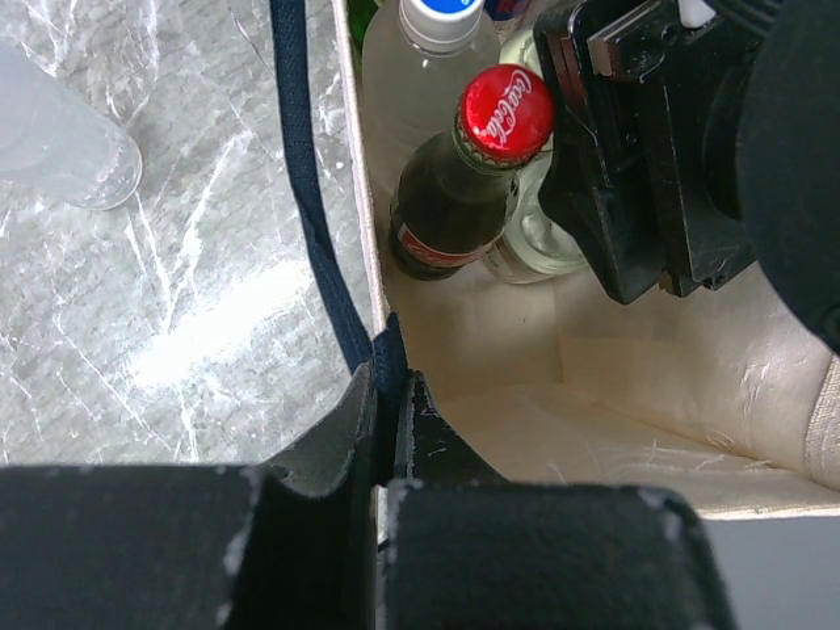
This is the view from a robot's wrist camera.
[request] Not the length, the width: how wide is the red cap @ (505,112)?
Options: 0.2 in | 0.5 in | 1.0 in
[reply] 1.0 in
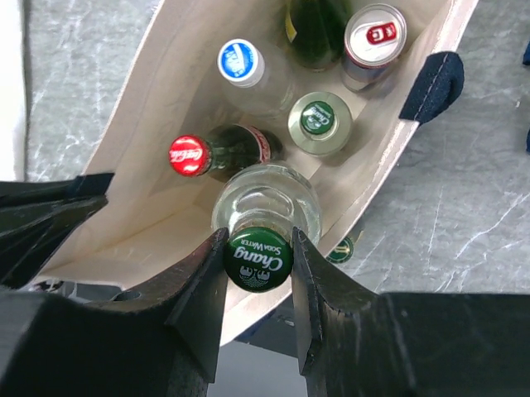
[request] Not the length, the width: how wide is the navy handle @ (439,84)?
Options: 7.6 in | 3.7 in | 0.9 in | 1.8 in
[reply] 0.9 in
